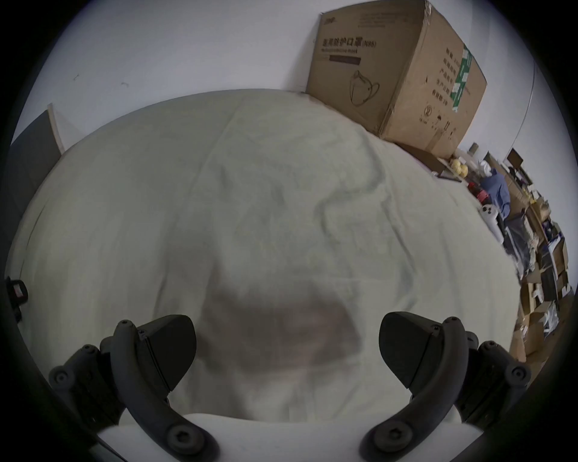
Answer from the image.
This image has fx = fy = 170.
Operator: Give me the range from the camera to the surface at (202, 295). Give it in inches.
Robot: 4.0
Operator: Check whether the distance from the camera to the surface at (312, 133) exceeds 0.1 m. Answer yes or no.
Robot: Yes
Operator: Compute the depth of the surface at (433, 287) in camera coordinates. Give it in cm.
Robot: 13.3
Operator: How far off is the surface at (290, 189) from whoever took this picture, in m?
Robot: 0.177
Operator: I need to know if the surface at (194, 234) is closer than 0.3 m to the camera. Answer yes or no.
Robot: Yes
